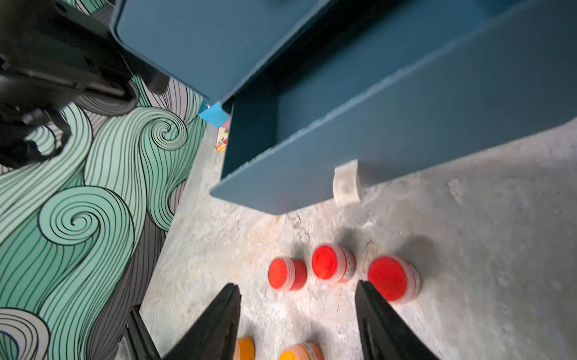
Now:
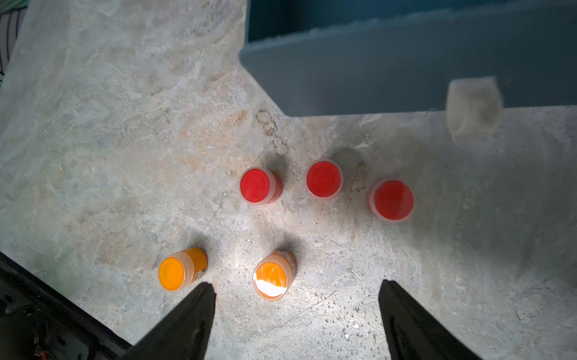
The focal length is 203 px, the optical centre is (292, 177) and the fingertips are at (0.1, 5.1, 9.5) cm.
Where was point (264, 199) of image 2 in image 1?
[284, 286]
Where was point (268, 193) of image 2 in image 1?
[286, 280]
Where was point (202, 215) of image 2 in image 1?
[253, 304]
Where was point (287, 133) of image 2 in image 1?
[308, 224]
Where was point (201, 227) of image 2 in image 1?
[252, 316]
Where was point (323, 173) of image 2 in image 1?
[322, 257]
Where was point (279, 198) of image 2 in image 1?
[305, 284]
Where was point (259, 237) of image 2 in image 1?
[292, 326]
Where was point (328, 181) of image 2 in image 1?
[327, 264]
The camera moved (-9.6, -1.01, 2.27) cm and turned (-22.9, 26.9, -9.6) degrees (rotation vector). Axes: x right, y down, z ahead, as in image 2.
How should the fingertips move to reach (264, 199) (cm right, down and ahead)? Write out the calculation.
In image 1: (284, 286)
Lens distortion: small
Corrected for the turn = (284, 286) rotated by (22.9, -26.9, 9.6) degrees = (173, 192)
Parallax in x = 173 − 264 = -91 px
Pixels from centre = 173 − 292 = -119 px
Depth = (focal length × move right − pixels from centre × move ahead) / parallax = (203 × (-9.6) − (-119) × 2.27) / (-91) = (-1948.8 − (-270.13)) / (-91) = -1678.67 / (-91) = 18.4 cm
Right of the camera = (x − centre x) × depth / focal length = (264 − 292) × 18.4 / 203 = -2.5 cm
Down from the camera = (y − centre y) × depth / focal length = (199 − 177) × 18.4 / 203 = 2.0 cm
From the fingertips = (right, down, depth) − fingertips = (-2.5, 2.0, 18.4) − (0.1, 5.1, 9.5) = (-2.6, -3.1, 8.9) cm
Would the fingertips close on that exact spot? no
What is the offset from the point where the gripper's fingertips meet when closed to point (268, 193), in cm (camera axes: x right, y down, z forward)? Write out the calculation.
In image 1: (286, 280)
Lens distortion: small
Corrected for the turn = (286, 280) rotated by (22.9, -26.9, 9.6) degrees = (176, 187)
Parallax in x = 176 − 268 = -92 px
Pixels from centre = 176 − 292 = -116 px
Depth = (focal length × move right − pixels from centre × move ahead) / parallax = (203 × (-9.6) − (-116) × 2.27) / (-92) = (-1948.8 − (-263.32)) / (-92) = -1685.48 / (-92) = 18.3 cm
Right of the camera = (x − centre x) × depth / focal length = (268 − 292) × 18.3 / 203 = -2.2 cm
Down from the camera = (y − centre y) × depth / focal length = (193 − 177) × 18.3 / 203 = 1.4 cm
From the fingertips = (right, down, depth) − fingertips = (-2.2, 1.4, 18.3) − (0.1, 5.1, 9.5) = (-2.3, -3.7, 8.8) cm
Would the fingertips close on that exact spot? no
